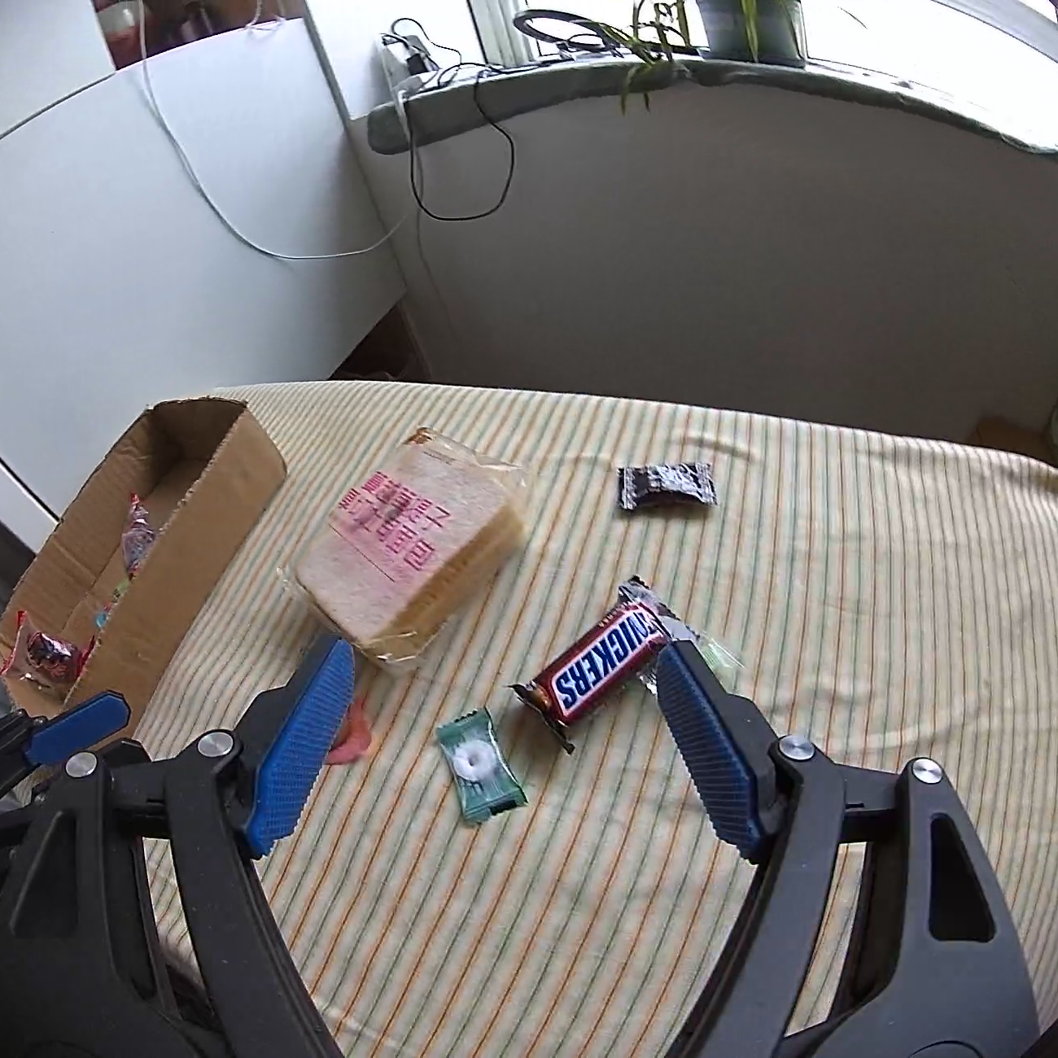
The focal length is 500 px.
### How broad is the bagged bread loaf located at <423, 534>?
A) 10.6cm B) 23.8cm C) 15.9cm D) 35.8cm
A

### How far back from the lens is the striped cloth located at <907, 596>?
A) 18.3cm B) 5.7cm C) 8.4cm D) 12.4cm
A

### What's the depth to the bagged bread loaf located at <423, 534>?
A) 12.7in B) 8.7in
B

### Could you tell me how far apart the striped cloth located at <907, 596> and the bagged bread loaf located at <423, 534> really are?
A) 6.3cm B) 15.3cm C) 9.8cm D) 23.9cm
D

